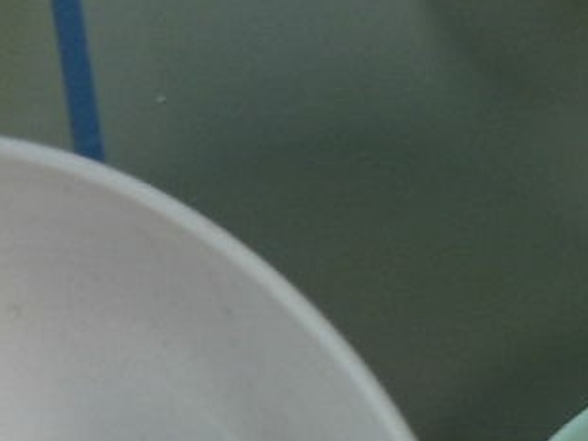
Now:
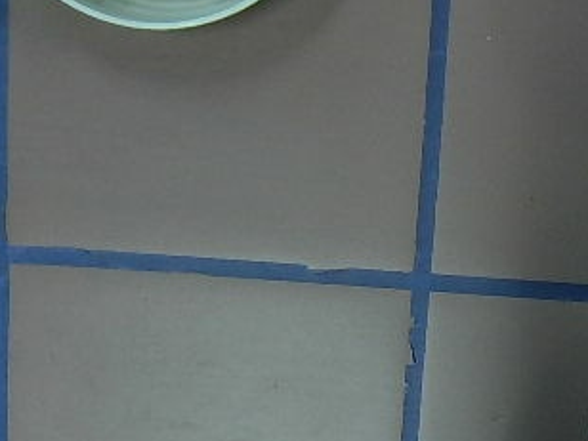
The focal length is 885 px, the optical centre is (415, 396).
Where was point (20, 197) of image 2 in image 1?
out of view
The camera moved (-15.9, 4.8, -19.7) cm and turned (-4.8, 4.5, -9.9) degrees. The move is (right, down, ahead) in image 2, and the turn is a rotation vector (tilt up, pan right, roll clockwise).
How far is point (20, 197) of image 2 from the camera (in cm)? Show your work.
Match in image 1: out of view, so can't triangulate
Depth ≈ 49.8 cm
